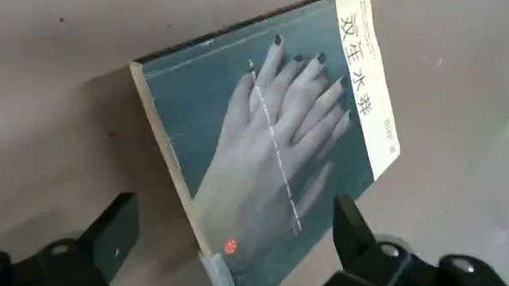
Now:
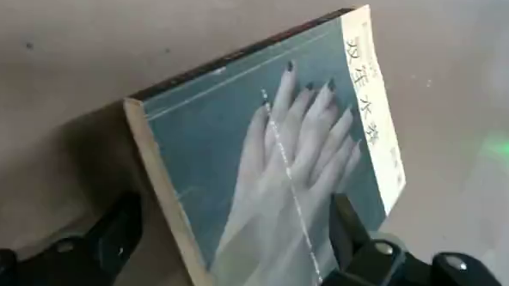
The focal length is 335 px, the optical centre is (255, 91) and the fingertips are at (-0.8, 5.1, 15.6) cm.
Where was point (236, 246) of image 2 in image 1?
[218, 184]
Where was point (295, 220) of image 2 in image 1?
[276, 172]
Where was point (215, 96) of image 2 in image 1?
[203, 63]
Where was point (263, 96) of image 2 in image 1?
[249, 65]
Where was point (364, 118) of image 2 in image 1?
[357, 89]
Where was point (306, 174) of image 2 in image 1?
[289, 134]
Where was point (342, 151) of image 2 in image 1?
[329, 118]
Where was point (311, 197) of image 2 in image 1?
[293, 154]
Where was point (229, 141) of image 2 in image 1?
[215, 100]
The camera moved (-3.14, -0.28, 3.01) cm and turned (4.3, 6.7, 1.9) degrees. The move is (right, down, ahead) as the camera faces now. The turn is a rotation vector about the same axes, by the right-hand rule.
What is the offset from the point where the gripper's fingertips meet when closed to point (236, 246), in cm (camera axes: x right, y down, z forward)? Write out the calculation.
Same point in image 1: (218, 184)
Lens distortion: small
With the camera's turn undone = (218, 184) rotated by (-4.3, -6.7, -1.9) degrees = (180, 216)
Shift in x = 180 - 236 = -56 px
Pixels from centre = 180 - 255 = -75 px
Depth = (focal length * move right - pixels from centre * move ahead) / shift = (335 * (-3.14) - (-75) * 3.01) / (-56) = (-1051.9 - (-225.75)) / (-56) = -826.15 / (-56) = 14.8 cm
Right of the camera = (x - centre x) * depth / focal length = (236 - 255) * 14.8 / 335 = -0.8 cm
Down from the camera = (y - centre y) * depth / focal length = (246 - 91) * 14.8 / 335 = 6.8 cm
From the fingertips = (right, down, depth) - fingertips = (-0.8, 6.8, 14.8) - (-0.8, 5.1, 15.6) = (0.0, 1.7, -0.8) cm
Between the fingers? maybe
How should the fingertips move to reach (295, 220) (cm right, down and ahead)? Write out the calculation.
Same point in image 1: (276, 172)
Lens distortion: small
With the camera's turn undone = (276, 172) rotated by (-4.3, -6.7, -1.9) degrees = (240, 199)
Shift in x = 240 - 295 = -55 px
Pixels from centre = 240 - 255 = -15 px
Depth = (focal length * move right - pixels from centre * move ahead) / shift = (335 * (-3.14) - (-15) * 3.01) / (-55) = (-1051.9 - (-45.15)) / (-55) = -1006.75 / (-55) = 18.3 cm
Right of the camera = (x - centre x) * depth / focal length = (295 - 255) * 18.3 / 335 = 2.2 cm
Down from the camera = (y - centre y) * depth / focal length = (220 - 91) * 18.3 / 335 = 7.0 cm
From the fingertips = (right, down, depth) - fingertips = (2.2, 7.0, 18.3) - (-0.8, 5.1, 15.6) = (3.0, 1.9, 2.7) cm
Between the fingers? no
